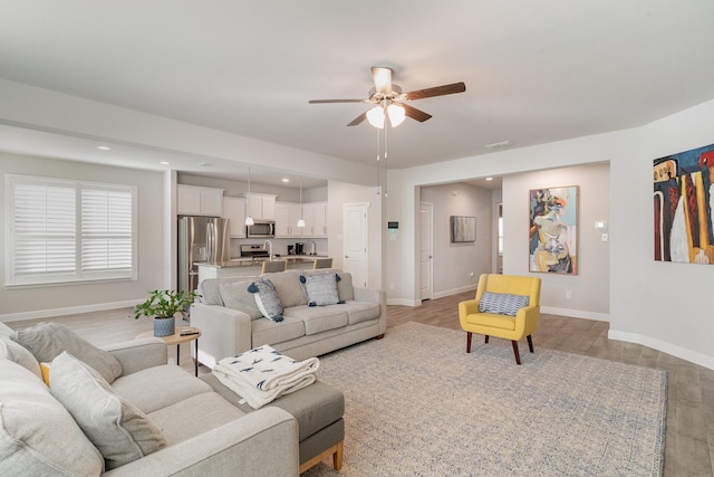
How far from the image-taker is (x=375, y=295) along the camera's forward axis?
450 cm

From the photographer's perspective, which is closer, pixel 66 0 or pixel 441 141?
pixel 66 0

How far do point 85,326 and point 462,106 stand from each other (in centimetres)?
579

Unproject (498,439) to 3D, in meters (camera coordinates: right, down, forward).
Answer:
(0.92, 1.30, 2.27)

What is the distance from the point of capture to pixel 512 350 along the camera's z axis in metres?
4.01

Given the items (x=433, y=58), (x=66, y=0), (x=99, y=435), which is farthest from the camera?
(x=433, y=58)

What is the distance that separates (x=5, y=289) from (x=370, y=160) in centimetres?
601

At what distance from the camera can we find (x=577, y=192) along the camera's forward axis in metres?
5.54

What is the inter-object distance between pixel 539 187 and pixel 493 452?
496 cm

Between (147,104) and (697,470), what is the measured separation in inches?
198

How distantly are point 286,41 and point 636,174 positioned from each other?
14.2 feet

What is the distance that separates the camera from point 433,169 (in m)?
6.18

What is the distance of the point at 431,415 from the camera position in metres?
2.57

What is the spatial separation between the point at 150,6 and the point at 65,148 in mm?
4157

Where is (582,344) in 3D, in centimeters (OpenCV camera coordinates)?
(274, 129, 424)

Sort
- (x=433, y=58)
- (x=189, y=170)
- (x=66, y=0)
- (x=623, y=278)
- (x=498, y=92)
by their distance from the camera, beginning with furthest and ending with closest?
(x=189, y=170) > (x=623, y=278) > (x=498, y=92) > (x=433, y=58) > (x=66, y=0)

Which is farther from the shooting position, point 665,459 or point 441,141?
point 441,141

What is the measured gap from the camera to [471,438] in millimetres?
2279

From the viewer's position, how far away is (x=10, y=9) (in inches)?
79.3

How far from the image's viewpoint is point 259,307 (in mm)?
3619

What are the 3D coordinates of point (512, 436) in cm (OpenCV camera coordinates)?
(103, 130, 230)

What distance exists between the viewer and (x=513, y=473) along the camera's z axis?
195 cm

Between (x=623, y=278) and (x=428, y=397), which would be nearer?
(x=428, y=397)
